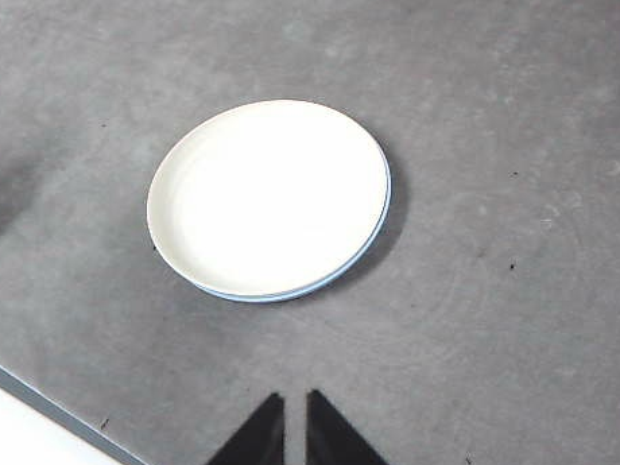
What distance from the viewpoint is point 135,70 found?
2.235 feet

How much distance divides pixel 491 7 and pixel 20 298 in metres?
0.524

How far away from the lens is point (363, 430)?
0.413 meters

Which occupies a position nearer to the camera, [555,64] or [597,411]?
[597,411]

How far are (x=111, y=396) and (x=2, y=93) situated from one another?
1.405 feet

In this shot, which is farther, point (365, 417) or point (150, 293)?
point (150, 293)

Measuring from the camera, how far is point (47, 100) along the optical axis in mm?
685

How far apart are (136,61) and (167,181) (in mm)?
207

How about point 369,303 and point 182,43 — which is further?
point 182,43

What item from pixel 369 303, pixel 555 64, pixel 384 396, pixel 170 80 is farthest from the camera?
pixel 170 80

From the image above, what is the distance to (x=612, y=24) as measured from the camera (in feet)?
1.871

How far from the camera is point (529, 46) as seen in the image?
1.893 ft

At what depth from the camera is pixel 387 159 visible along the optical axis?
1.768 ft

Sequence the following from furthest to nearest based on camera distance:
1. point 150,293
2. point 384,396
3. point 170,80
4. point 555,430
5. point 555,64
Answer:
point 170,80 → point 555,64 → point 150,293 → point 384,396 → point 555,430

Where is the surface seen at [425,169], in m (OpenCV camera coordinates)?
(0.098, -0.054, 0.524)

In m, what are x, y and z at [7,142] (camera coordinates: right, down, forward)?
(-0.328, -0.098, 0.660)

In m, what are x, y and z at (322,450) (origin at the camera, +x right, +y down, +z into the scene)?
(0.002, 0.034, 0.094)

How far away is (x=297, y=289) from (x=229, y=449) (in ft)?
1.221

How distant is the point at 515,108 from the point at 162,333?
14.06 inches

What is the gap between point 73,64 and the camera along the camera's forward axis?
28.00 inches

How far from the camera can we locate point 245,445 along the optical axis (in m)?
0.095

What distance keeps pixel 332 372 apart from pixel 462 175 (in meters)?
0.199

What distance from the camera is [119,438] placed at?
0.446 metres
